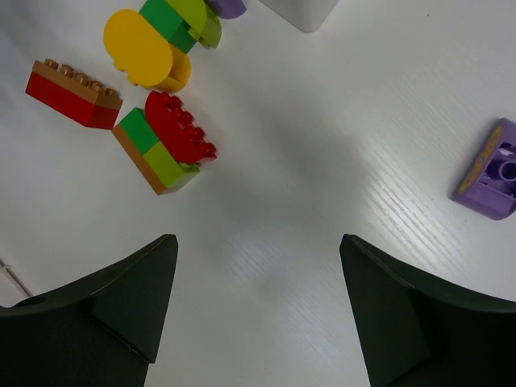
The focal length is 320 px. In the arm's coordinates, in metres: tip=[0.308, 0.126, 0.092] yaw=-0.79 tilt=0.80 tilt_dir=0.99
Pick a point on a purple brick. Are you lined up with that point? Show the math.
Purple brick: at (486, 189)
Going straight down, the gripper lands at: (287, 213)
Gap right in the picture ≈ 0.134 m
Gap up in the picture ≈ 0.020 m
Picture right, in the arm's axes = (cos(yaw), sin(yaw)) = (cos(-0.79), sin(-0.79)) = (0.704, -0.710)
Picture up, in the arm's axes = (-sin(yaw), cos(yaw)) = (0.710, 0.704)
Move = gap right × picture right + gap up × picture up = 0.134 × (0.704, -0.710) + 0.020 × (0.710, 0.704) = (0.109, -0.081) m
Target = tip + move = (0.308, 0.126) + (0.109, -0.081) = (0.417, 0.045) m
Length of the move = √(0.109² + (-0.081)²) = 0.136 m
Lined up (within 0.02 m)? 0.136 ≥ 0.02, so no
